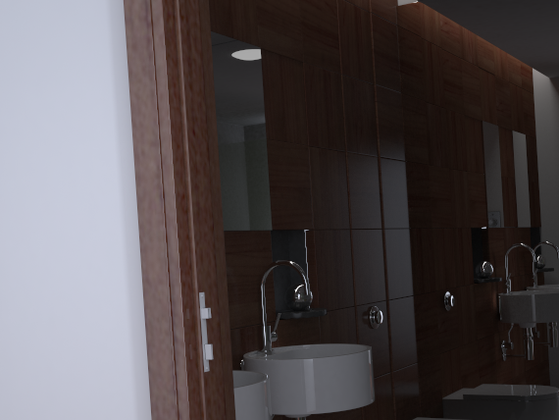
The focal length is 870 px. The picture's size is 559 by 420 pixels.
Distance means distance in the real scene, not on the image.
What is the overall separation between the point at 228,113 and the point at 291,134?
426mm

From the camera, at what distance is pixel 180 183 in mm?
1486

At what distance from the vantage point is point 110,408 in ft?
5.25

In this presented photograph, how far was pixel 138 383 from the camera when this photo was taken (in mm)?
1567

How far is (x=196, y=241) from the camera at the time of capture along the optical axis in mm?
1490

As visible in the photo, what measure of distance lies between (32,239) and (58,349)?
221mm

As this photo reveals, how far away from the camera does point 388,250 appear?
153 inches

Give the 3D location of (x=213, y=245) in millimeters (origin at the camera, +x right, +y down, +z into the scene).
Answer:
(-117, 63, 1532)

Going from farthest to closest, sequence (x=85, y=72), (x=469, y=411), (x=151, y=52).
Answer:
1. (x=469, y=411)
2. (x=85, y=72)
3. (x=151, y=52)

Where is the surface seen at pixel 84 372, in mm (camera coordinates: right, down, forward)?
(-370, 308, 1635)

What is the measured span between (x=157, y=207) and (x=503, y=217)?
2.69 meters

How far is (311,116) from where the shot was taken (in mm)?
3370

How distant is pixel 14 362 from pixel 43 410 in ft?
0.39

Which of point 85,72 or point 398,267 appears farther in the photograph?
point 398,267

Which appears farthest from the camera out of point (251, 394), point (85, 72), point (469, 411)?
point (469, 411)

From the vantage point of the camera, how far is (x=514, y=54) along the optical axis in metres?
3.87

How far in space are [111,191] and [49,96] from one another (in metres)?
0.24

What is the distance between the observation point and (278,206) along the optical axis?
310cm

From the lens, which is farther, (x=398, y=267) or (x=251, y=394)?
(x=398, y=267)

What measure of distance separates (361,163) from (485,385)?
1.17 meters

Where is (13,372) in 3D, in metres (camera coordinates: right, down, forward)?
(-0.54, 0.33, 1.73)

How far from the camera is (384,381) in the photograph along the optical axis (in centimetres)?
375
